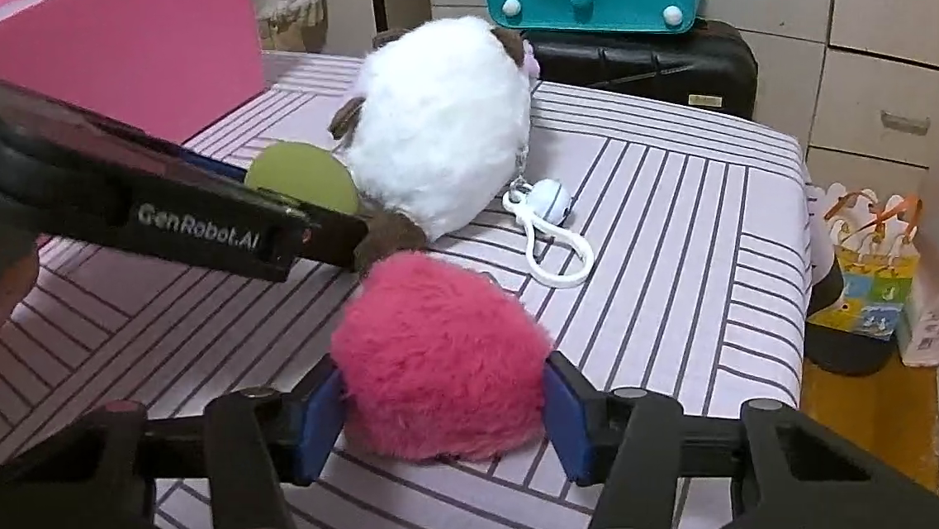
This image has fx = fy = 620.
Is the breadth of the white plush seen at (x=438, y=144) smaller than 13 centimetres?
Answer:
yes
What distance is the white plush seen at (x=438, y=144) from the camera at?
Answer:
approximately 21.0 centimetres
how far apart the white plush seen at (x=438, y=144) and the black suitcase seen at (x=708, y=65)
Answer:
approximately 65.6 centimetres
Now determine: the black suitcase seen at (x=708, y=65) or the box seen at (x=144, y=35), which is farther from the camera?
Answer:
the black suitcase
